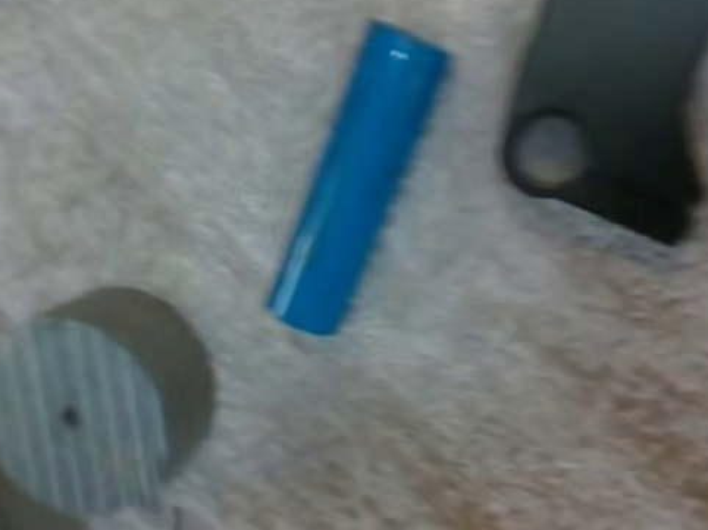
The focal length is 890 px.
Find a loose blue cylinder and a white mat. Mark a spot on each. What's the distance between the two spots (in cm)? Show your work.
Loose blue cylinder: pixel (357, 178), depth ≈ 18.4 cm
White mat: pixel (497, 416), depth ≈ 20.4 cm
Offset across the image ≈ 6.0 cm
Depth offset = 20.4 − 18.4 = 2.0 cm
Total distance = √(offset across the image² + depth offset²) = √(6.0² + 2.0²) = 6.3 cm
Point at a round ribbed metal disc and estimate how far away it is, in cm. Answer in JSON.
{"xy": [77, 416], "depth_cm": 20.6}
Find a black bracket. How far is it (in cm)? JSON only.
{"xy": [614, 107], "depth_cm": 16.8}
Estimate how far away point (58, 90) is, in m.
0.215
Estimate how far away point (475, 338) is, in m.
0.201
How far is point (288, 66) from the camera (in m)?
0.197
